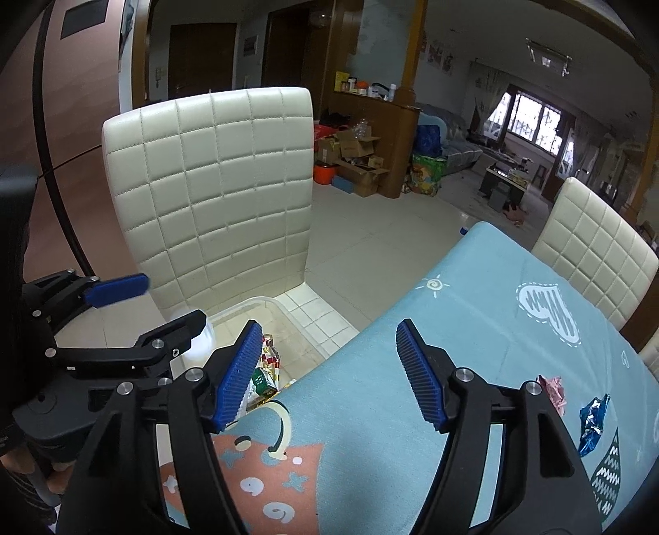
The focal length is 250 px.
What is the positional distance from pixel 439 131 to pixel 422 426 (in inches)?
106.82

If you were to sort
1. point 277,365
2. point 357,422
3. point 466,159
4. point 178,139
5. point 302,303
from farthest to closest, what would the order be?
point 466,159 → point 302,303 → point 277,365 → point 178,139 → point 357,422

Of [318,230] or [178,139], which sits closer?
[178,139]

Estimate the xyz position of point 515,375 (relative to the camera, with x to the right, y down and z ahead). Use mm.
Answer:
(216, 128, 213)

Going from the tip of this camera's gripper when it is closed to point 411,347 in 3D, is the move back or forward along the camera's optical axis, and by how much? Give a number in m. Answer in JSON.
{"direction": "back", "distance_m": 0.032}

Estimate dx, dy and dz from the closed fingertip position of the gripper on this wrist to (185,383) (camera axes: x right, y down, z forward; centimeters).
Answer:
(-4.8, 0.3, -6.2)

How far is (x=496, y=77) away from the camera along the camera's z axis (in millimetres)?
3300

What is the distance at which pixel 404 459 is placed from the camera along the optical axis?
15.4cm

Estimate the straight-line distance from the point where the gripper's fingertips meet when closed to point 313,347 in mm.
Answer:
272

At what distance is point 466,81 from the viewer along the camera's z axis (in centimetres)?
368.6

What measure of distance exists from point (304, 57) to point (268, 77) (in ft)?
2.862

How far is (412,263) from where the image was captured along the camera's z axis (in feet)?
5.099

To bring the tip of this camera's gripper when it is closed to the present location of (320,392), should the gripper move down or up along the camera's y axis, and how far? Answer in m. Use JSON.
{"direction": "down", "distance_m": 0.073}

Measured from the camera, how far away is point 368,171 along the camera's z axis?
201.3 cm

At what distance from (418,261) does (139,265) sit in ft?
5.005

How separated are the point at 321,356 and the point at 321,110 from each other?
2.375m

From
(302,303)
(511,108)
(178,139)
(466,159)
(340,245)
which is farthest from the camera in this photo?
(511,108)

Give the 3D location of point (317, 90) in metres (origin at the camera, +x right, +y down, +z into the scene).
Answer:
(-0.108, -1.684, 2.047)

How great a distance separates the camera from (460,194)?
258.3 cm

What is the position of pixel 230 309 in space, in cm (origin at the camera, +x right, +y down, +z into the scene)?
(-17.4, 8.0, 42.5)

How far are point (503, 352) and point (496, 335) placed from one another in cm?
2.5

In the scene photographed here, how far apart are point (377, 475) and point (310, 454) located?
0.056m

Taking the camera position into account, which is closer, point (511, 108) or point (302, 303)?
point (302, 303)

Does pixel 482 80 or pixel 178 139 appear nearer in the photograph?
pixel 178 139

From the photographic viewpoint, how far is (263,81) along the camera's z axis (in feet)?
8.478

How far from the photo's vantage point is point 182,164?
0.332 metres

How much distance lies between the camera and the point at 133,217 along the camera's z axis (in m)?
0.304
